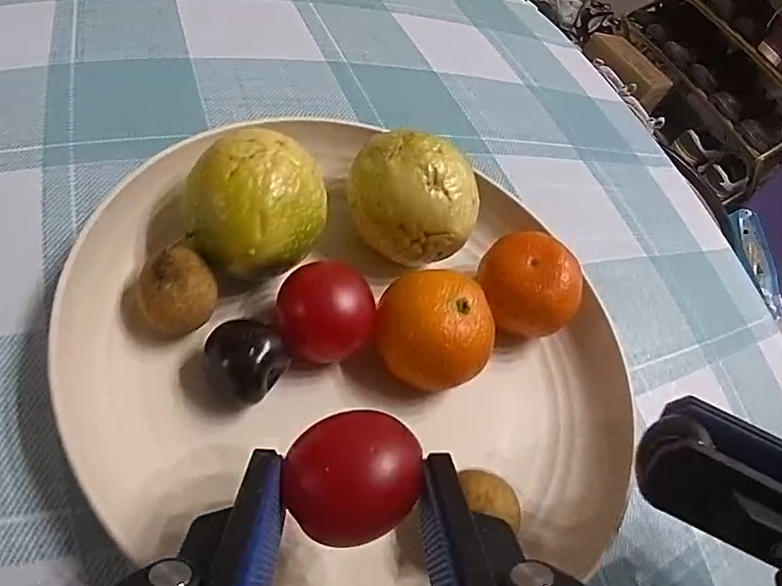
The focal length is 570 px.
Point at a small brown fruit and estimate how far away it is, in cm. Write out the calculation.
Position in the image: (173, 290)
Opposite edges: (150, 260), (196, 329)
Apparent size = √((196 − 150)² + (329 − 260)²) = 83 px
Physical size ≈ 2.5 cm
Distance from the camera = focal length × physical size ÷ apparent size = 570 × 2.5 ÷ 83 = 17.2 cm
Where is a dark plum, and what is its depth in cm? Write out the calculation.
Position in the image: (243, 359)
Opposite edges: (227, 320), (261, 400)
Apparent size = √((261 − 227)² + (400 − 320)²) = 87 px
Physical size ≈ 2.5 cm
Distance from the camera = focal length × physical size ÷ apparent size = 570 × 2.5 ÷ 87 = 16.4 cm
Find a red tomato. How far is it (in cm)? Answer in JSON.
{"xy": [324, 311], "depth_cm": 16.8}
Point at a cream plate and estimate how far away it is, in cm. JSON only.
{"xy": [551, 408], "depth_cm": 20.6}
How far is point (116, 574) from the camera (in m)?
0.13
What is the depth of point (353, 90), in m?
0.28
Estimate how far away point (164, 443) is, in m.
0.15
